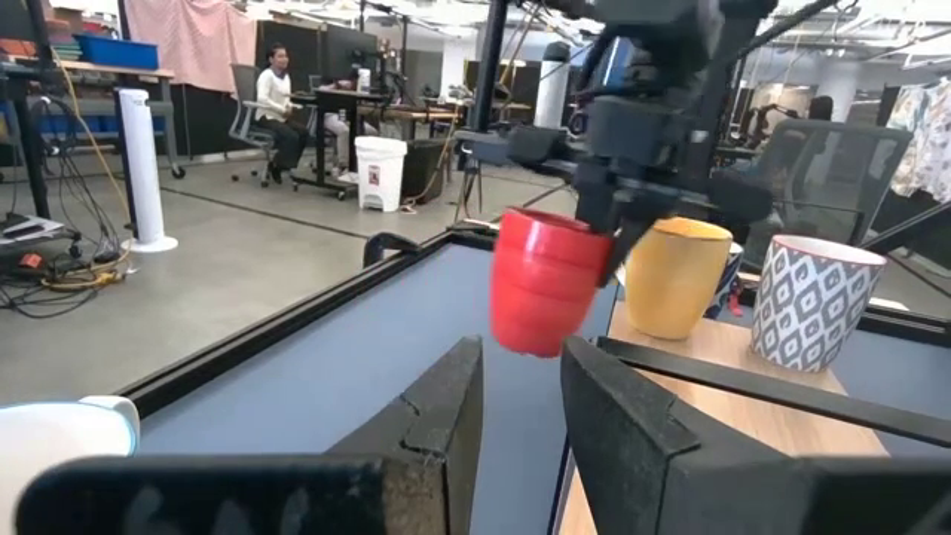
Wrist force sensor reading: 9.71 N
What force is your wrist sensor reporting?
My wrist force sensor is reporting 9.71 N.

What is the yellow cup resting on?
A light wooden surface

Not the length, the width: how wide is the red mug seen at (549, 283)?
A gripper closing on the red mug seen at (549, 283) needs an opening of about 7.9 centimetres.

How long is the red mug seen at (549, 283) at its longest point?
The longest visible dimension of the red mug seen at (549, 283) is 11.2 centimetres.

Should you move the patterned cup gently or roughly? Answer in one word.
Gently

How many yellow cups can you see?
There is one yellow cup.

